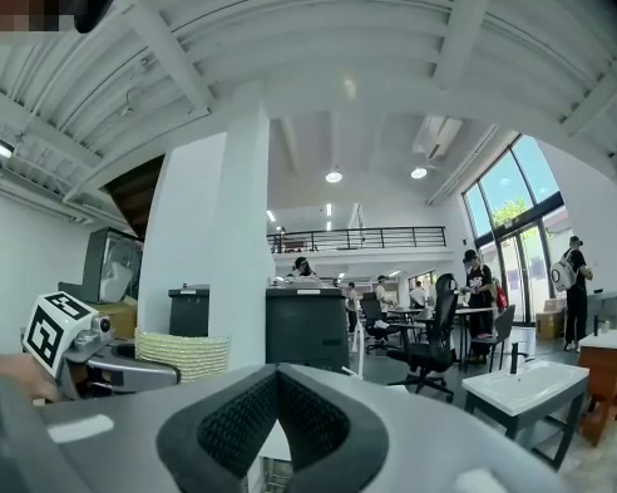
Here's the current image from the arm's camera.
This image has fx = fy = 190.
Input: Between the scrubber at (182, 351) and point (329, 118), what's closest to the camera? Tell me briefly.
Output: Looks like the scrubber at (182, 351).
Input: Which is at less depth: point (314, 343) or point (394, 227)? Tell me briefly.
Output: Pretty sure it's point (314, 343).
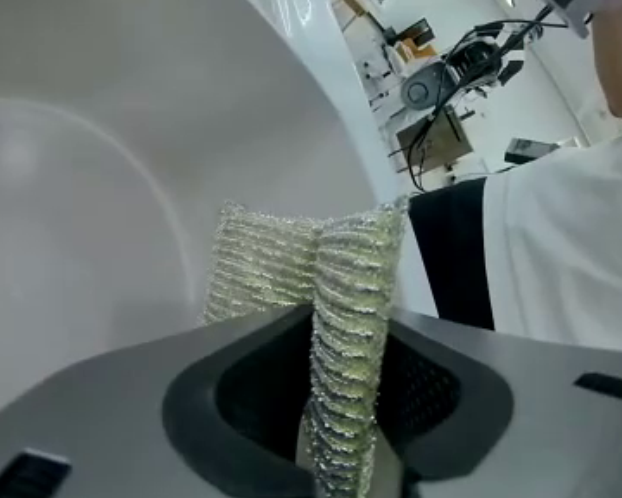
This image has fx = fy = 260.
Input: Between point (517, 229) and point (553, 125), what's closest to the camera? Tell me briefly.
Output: Looks like point (517, 229).
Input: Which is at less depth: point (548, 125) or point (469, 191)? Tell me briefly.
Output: Pretty sure it's point (469, 191).
